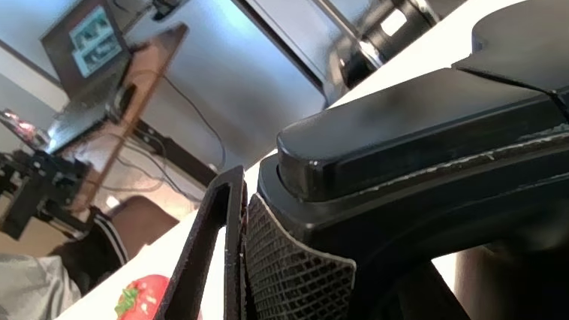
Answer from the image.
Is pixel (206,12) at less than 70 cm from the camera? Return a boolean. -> False
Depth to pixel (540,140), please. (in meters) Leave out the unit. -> 0.074
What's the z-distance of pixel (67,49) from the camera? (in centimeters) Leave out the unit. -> 143.6
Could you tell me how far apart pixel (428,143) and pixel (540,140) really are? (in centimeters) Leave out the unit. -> 1.6
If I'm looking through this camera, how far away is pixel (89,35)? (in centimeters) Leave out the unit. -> 136.8
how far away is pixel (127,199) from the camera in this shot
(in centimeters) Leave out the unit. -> 149.3
